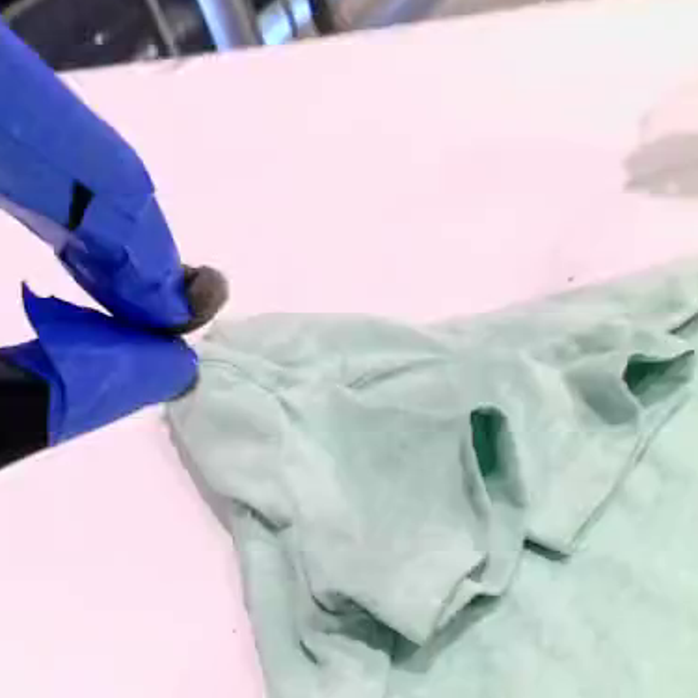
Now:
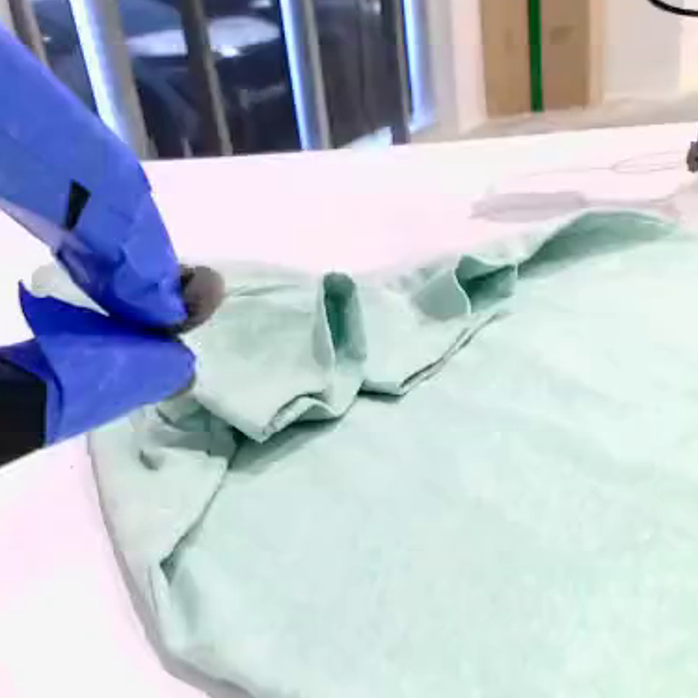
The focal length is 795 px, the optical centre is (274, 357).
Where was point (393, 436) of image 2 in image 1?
[567, 628]
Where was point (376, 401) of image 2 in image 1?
[541, 557]
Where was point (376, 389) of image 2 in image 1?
[541, 543]
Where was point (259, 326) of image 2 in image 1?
[394, 438]
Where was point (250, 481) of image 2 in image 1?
[415, 685]
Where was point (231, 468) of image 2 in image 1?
[393, 665]
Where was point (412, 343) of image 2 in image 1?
[576, 462]
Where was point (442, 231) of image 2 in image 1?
[588, 213]
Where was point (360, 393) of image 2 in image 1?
[522, 551]
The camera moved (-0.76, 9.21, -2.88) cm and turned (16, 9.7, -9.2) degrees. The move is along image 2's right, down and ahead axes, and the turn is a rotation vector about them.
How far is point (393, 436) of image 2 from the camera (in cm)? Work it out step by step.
Same point in image 1: (567, 628)
Lens distortion: too large to triangulate
Depth by eye ~ 17.6 cm
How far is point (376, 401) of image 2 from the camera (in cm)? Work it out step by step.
Same point in image 1: (541, 557)
Lens distortion: too large to triangulate
Depth by eye ~ 19.2 cm
